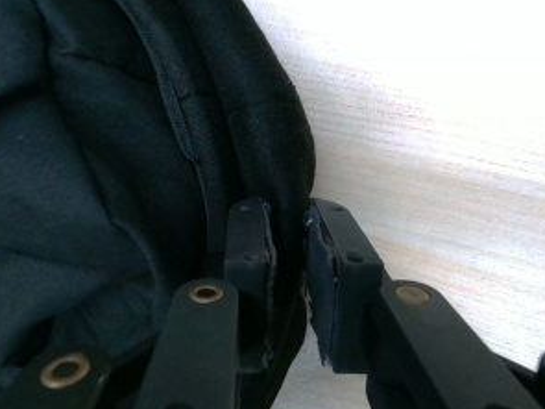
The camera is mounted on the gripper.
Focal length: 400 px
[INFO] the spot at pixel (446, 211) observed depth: 14 centimetres
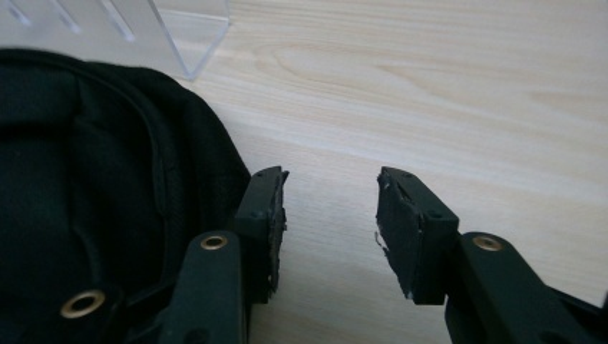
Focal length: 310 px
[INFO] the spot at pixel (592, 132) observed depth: 16 centimetres
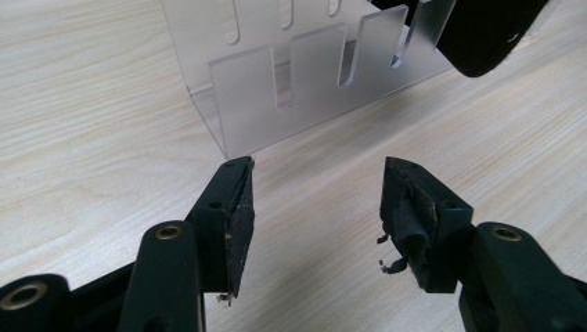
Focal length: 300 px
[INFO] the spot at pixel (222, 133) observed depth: 15 centimetres
